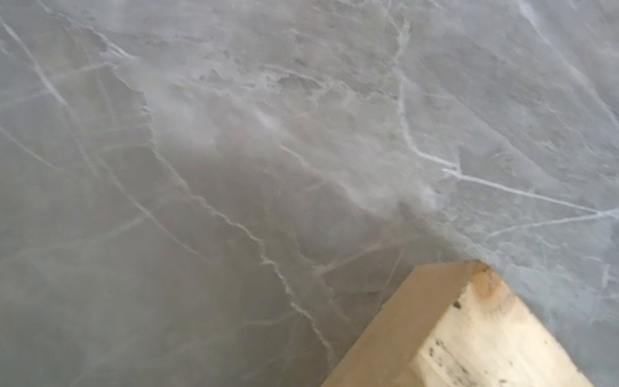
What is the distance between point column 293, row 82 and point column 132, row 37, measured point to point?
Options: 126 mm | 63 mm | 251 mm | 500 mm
63 mm
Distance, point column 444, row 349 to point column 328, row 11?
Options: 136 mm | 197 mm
136 mm
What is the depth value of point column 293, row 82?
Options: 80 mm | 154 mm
154 mm
